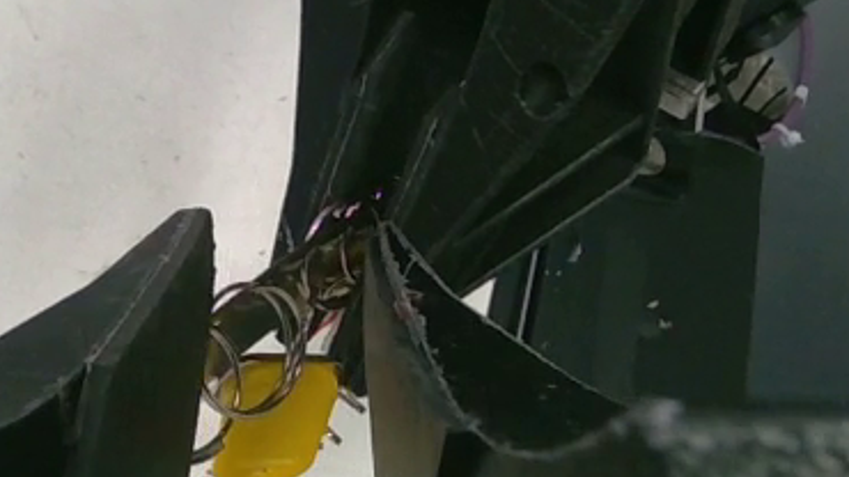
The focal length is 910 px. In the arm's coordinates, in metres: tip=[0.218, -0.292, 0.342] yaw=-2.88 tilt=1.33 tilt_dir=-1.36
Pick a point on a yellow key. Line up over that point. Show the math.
Yellow key: pixel (269, 427)
Spot straight below the gripper: (265, 270)
Error right in the image ≈ 0.006 m
Error up in the image ≈ -0.024 m
Image right, in the arm's axes = (cos(yaw), sin(yaw)) = (cos(-2.88), sin(-2.88)) = (-0.966, -0.259)
Image up, in the arm's axes = (-sin(yaw), cos(yaw)) = (0.259, -0.966)
Move = error right × image right + error up × image up = 0.006 × (-0.966, -0.259) + (-0.024) × (0.259, -0.966) = (-0.012, 0.022) m
New position = tip + move = (0.218, -0.292) + (-0.012, 0.022) = (0.206, -0.270) m
Distance to move = √((-0.012)² + 0.022²) = 0.025 m
Lined up to begin with (within 0.02 m)? 0.025 ≥ 0.02, so no
